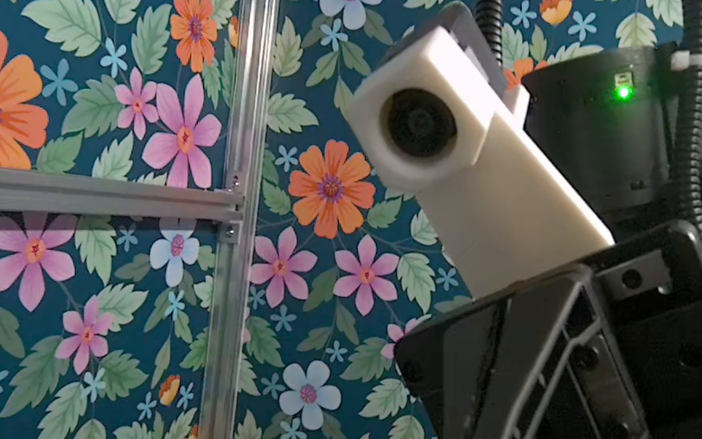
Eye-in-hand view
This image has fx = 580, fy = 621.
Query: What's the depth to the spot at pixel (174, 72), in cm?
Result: Approximately 69.6 centimeters.
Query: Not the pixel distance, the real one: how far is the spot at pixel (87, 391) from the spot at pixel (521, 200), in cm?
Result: I get 58.0 centimeters.
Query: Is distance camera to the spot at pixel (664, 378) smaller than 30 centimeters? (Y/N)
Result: Y
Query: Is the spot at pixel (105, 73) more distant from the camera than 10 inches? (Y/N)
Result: Y
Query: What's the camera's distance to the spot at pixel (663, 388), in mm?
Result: 152 millimeters, roughly.
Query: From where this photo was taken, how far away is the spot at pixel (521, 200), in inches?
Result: It's roughly 6.9 inches from the lens.
